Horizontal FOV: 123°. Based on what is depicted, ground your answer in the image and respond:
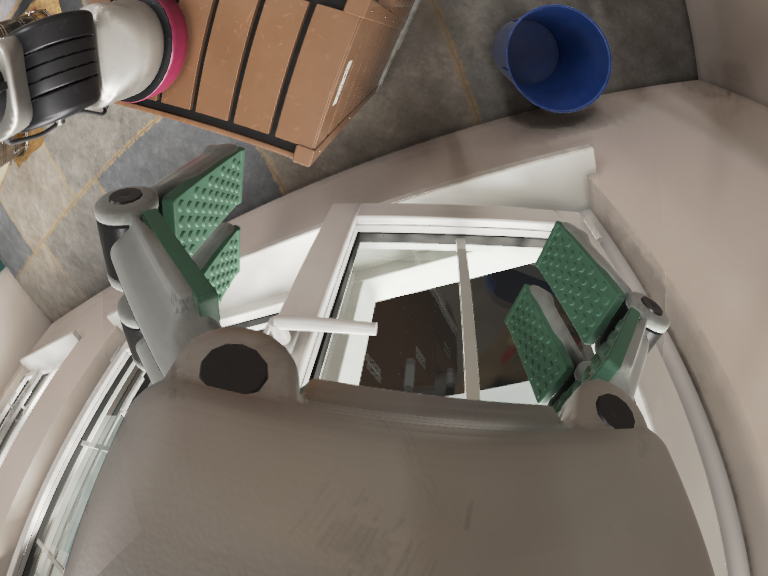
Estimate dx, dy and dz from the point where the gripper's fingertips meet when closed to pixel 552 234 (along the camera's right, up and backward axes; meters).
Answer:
(0.059, 0.004, 0.006)

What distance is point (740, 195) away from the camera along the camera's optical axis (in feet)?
1.347

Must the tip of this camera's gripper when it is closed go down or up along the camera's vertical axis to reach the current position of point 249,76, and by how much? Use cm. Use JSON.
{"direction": "up", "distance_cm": 28.1}

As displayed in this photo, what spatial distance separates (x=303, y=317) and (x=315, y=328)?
0.020 metres

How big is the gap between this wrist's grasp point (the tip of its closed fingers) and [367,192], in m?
0.985

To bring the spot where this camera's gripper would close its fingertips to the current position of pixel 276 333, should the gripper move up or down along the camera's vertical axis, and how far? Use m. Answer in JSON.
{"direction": "down", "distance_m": 0.070}

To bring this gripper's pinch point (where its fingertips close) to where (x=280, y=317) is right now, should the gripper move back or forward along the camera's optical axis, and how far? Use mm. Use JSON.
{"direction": "forward", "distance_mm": 278}

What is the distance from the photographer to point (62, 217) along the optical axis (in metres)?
1.693

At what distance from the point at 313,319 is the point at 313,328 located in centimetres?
1.0

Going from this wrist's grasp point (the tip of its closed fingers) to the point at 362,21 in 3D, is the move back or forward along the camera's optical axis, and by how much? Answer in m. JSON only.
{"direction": "forward", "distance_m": 0.240}

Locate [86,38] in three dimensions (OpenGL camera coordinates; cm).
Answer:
(-32.9, 27.6, -22.8)

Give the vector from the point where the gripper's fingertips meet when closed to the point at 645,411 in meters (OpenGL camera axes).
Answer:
(0.302, -0.161, -0.196)

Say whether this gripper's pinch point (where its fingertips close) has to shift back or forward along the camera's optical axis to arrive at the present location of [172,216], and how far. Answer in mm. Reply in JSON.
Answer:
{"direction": "back", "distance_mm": 57}

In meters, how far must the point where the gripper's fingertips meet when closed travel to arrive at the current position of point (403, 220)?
0.573

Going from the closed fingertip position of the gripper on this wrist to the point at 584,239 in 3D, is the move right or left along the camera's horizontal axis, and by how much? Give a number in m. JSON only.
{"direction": "right", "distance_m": 0.066}

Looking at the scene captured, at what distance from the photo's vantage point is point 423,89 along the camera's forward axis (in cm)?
114.6

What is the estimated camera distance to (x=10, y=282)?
2.187 m

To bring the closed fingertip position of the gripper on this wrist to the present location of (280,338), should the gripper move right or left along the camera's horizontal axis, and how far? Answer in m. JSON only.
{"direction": "left", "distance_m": 0.128}

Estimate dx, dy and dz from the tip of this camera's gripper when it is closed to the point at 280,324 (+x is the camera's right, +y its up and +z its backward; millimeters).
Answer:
(-124, -59, -276)

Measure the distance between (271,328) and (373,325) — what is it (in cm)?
12.2
